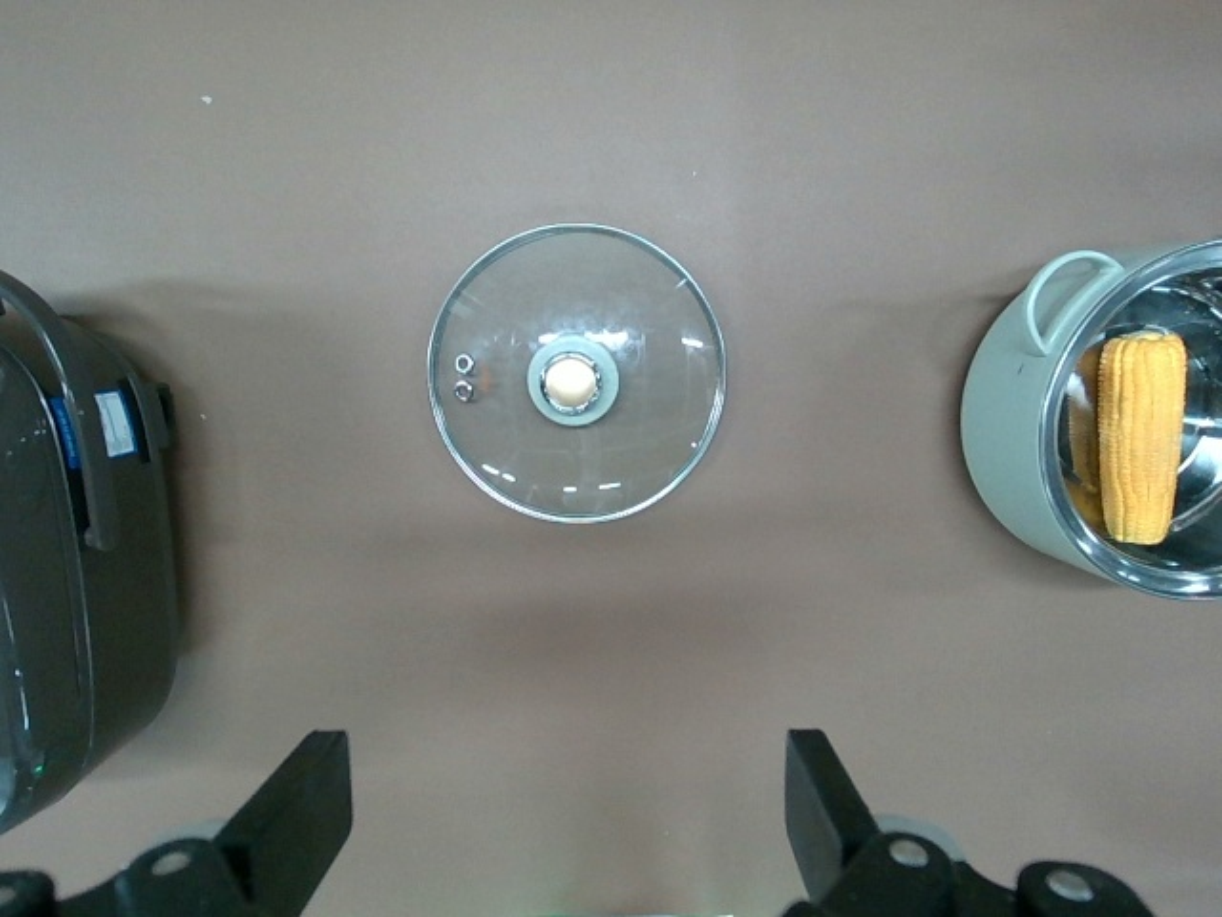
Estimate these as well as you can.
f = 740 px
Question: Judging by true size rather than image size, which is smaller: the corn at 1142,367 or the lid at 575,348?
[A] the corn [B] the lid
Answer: [A]

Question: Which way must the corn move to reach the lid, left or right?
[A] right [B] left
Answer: [B]

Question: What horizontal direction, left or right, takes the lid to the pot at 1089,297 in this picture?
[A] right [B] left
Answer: [A]

